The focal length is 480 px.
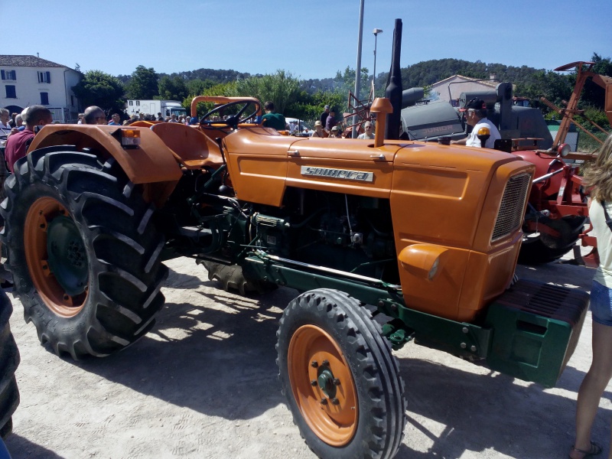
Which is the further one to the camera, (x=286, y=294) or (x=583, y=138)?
(x=583, y=138)

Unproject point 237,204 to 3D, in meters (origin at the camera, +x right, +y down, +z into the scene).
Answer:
(-0.49, -0.18, 3.42)

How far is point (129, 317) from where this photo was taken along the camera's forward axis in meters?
3.11

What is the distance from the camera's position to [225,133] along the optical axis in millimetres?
4434

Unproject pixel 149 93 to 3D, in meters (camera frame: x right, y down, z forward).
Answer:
(-24.04, -20.86, 73.44)

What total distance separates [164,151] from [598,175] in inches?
105

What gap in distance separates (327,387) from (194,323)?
6.47 feet

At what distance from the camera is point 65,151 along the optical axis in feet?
11.1

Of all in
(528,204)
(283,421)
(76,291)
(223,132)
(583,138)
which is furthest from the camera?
(583,138)

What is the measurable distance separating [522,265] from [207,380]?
454 centimetres

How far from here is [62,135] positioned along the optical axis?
3.72 m

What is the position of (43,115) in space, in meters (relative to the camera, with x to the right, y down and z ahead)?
(-2.90, -1.26, 5.28)

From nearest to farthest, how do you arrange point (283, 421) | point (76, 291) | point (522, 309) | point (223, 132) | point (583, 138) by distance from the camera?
point (522, 309) < point (283, 421) < point (76, 291) < point (223, 132) < point (583, 138)

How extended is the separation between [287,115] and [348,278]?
3117cm

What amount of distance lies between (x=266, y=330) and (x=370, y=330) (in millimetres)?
1914

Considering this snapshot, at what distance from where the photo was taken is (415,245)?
2.42 m

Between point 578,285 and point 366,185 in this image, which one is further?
point 578,285

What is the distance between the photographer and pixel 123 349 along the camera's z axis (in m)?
3.44

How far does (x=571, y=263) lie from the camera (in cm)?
530

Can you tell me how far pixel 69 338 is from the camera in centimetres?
334

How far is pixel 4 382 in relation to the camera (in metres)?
2.16

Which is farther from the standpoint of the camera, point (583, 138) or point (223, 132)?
point (583, 138)

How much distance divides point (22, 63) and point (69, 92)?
22.6ft
